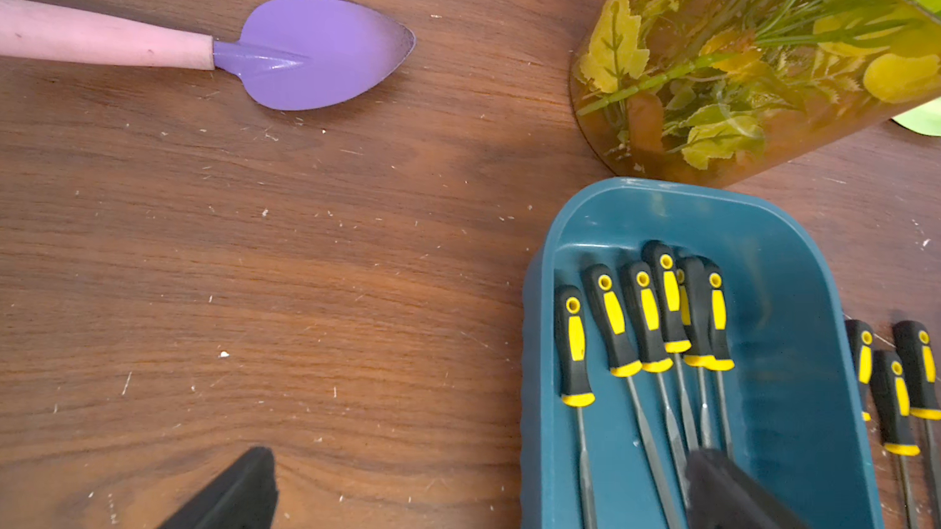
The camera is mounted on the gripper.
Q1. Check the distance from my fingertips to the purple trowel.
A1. 24.2 cm.

